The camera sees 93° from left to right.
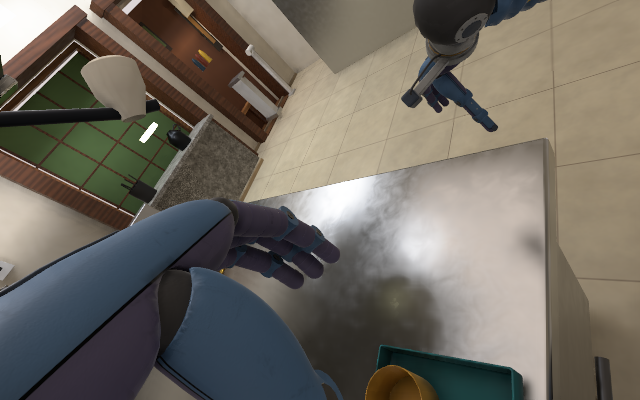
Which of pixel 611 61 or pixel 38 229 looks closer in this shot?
pixel 611 61

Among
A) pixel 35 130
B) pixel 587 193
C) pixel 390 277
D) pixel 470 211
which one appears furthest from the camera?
pixel 35 130

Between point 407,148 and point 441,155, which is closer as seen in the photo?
point 441,155

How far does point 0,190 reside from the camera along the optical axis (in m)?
2.93

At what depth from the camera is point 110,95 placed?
28.40 inches

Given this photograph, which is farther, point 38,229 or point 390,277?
point 38,229

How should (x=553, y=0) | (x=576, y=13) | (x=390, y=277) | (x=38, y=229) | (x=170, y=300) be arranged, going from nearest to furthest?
(x=170, y=300) < (x=390, y=277) < (x=576, y=13) < (x=553, y=0) < (x=38, y=229)

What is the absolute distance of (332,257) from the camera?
0.22 metres

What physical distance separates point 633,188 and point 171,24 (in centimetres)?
536.1

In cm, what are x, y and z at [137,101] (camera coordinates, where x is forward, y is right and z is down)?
(75.6, -45.3, -24.5)

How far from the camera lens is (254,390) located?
79 millimetres

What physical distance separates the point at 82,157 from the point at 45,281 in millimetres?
4468

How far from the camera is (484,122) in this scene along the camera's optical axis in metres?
0.48

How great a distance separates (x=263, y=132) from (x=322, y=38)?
1679mm

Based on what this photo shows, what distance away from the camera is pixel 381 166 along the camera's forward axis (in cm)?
255.2

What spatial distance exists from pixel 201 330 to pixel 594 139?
2.04 meters

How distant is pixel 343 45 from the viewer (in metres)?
3.96

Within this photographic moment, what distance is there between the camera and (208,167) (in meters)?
3.96

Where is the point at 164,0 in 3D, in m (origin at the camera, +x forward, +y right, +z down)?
(4.432, -2.265, -2.906)

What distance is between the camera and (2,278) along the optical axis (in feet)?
9.27

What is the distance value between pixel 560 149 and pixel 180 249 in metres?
2.03

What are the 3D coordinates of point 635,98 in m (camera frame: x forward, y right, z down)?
(1.495, 1.550, -0.499)

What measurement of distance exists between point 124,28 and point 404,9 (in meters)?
3.36
